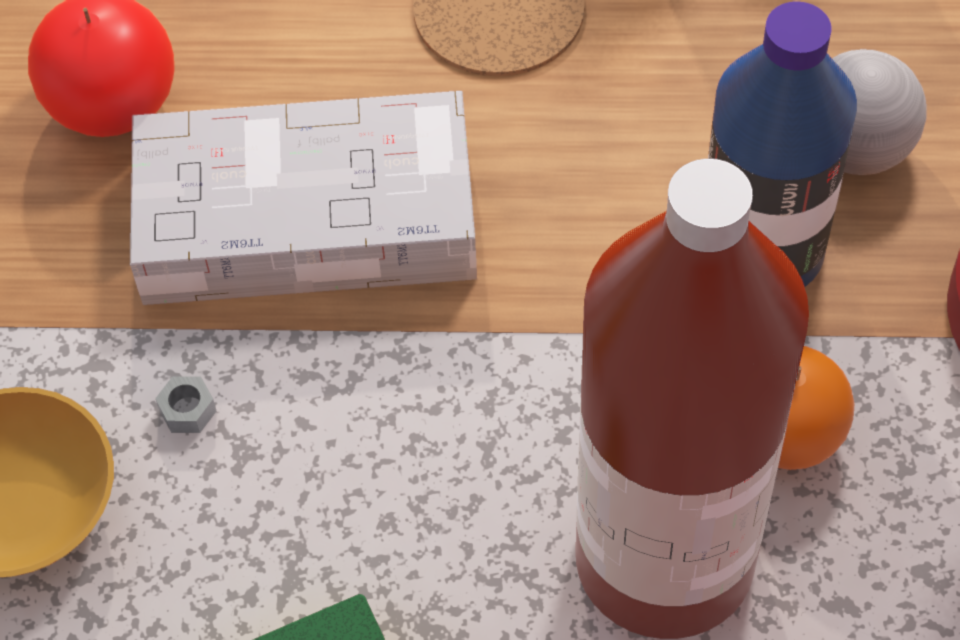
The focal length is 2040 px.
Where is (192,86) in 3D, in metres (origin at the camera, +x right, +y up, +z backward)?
(-0.163, 0.132, -1.155)

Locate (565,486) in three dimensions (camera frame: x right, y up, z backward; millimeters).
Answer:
(43, -83, -1020)

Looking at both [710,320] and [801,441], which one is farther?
[801,441]

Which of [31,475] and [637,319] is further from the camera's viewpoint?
[31,475]

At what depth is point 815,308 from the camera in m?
1.069

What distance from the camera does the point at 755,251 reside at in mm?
758

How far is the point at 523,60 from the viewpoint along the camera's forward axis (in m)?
1.154

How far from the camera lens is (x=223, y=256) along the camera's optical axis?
1.047 metres

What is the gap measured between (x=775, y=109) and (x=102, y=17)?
1.217 feet

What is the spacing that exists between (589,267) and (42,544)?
0.317m

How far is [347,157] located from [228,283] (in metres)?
0.091

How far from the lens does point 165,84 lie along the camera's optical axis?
3.642 ft

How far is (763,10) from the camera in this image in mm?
1173

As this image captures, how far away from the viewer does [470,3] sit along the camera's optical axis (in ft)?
3.858

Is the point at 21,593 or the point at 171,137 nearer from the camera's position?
the point at 21,593

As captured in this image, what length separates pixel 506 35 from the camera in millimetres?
1163

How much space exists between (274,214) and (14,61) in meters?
0.214
